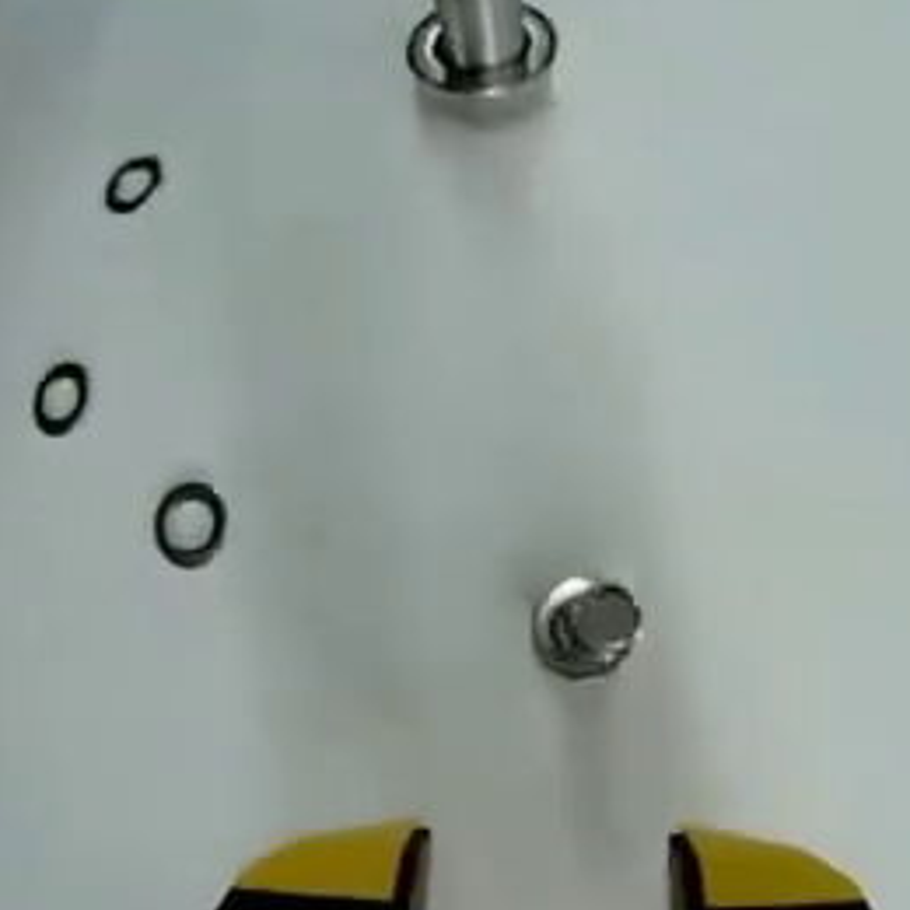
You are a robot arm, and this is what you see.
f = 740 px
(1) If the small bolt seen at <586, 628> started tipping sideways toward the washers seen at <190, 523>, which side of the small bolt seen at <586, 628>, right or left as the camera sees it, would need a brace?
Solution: left
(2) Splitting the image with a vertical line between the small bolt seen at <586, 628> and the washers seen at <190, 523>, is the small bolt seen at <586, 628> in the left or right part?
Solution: right
